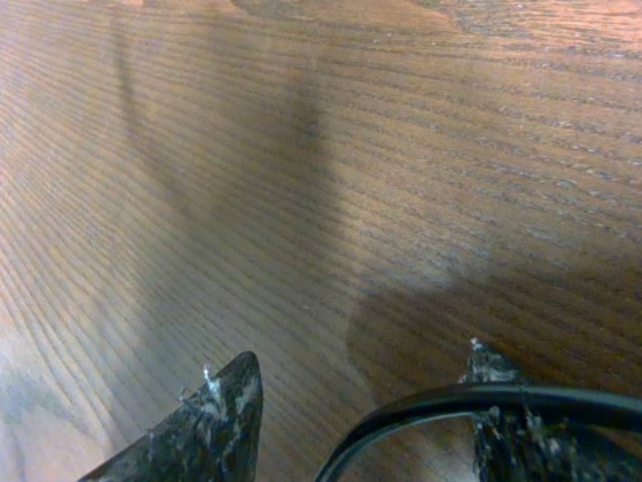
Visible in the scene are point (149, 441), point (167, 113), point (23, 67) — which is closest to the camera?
point (149, 441)

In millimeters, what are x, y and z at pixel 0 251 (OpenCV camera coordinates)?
(-197, 6, 283)

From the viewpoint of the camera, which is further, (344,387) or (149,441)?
(344,387)

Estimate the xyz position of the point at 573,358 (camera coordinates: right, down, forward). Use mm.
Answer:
(52, 24, 85)

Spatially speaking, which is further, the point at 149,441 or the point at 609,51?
the point at 609,51

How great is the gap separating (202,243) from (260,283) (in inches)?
1.33

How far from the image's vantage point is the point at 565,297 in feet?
0.28

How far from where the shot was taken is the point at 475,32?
0.11 m

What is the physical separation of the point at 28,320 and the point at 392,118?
0.23 metres

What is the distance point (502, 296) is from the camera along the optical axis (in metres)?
0.10

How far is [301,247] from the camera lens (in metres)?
0.13

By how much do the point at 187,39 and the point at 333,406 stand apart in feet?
0.52

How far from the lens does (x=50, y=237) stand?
0.797 ft

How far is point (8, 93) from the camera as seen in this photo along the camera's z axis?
1.021ft

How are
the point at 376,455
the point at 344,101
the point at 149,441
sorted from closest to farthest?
1. the point at 149,441
2. the point at 376,455
3. the point at 344,101

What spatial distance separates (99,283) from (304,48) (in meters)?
0.14

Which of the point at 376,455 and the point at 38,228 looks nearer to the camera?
the point at 376,455

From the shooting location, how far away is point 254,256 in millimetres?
145

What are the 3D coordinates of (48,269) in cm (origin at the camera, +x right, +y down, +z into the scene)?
(-14.2, 1.5, 23.9)

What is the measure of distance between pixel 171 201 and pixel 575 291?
14.7cm

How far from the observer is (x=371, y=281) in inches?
4.60

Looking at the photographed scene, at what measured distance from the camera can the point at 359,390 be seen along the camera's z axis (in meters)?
0.12

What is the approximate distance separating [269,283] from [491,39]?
3.67 inches
